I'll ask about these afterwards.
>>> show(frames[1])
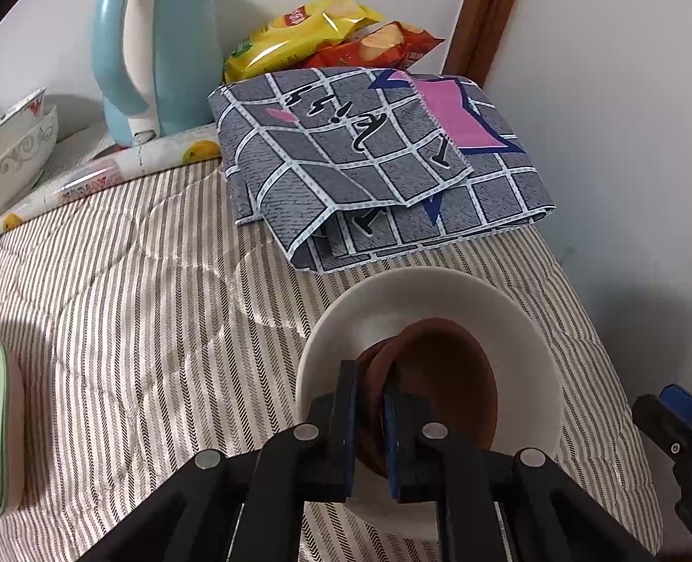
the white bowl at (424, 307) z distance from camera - 155 millimeters
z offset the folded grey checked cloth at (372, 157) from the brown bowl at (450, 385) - 100 millimeters
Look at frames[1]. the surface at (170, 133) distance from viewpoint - 255 millimeters
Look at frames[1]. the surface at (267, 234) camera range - 226 millimeters
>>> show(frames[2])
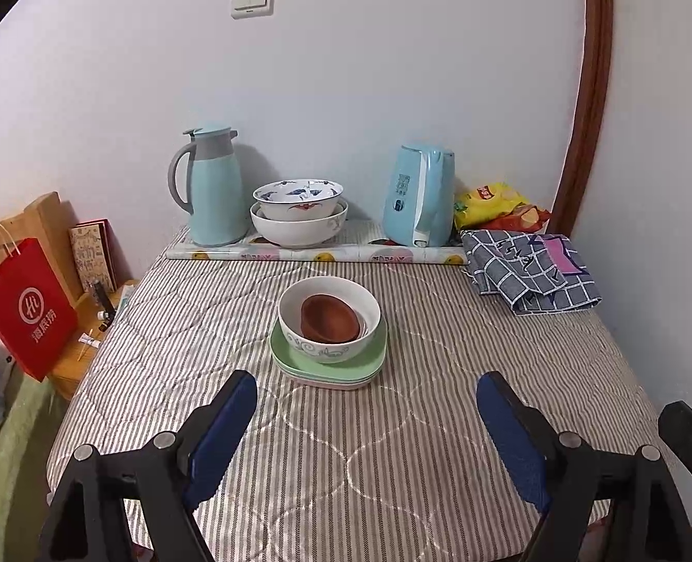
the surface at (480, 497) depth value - 254 millimeters
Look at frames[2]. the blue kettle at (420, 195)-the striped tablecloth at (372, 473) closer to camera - the striped tablecloth
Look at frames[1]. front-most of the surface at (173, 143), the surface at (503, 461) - the surface at (503, 461)
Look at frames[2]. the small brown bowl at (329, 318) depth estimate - 387 millimeters
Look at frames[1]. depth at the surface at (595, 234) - 302 millimeters
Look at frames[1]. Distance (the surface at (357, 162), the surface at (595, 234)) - 311 millimeters
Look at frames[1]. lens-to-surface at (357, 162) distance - 222 millimeters
